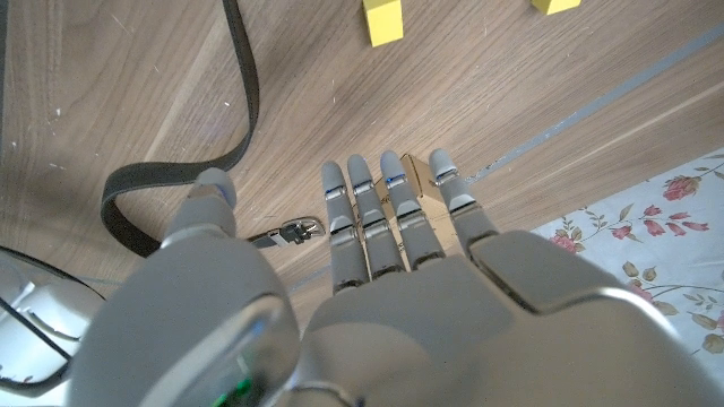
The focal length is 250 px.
please estimate depth for pixel [123, 253]
I need it in centimetres. Format: JSON
=> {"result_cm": 44.0}
So how far away from us is pixel [137, 61] in this picture, in centimetres? Format: JSON
=> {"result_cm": 22.3}
Let me know the depth of pixel [484, 61]. I need it in centimetres. Format: JSON
=> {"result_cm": 25.9}
What depth does the camera see pixel [207, 84] at, in centimetres? Format: JSON
=> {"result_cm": 24.5}
Estimate how far from the lens pixel [160, 132] is. I need it in centimetres. Format: JSON
=> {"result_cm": 27.7}
distance camera pixel [60, 249]
I need it in centimetres. Format: JSON
=> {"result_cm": 41.3}
How far into the scene is pixel [101, 222], counting from the camera, in centimetres? Format: JSON
=> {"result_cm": 37.4}
distance pixel [207, 84] and pixel [101, 222]
I need it in centimetres. Format: JSON
=> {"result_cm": 29.7}
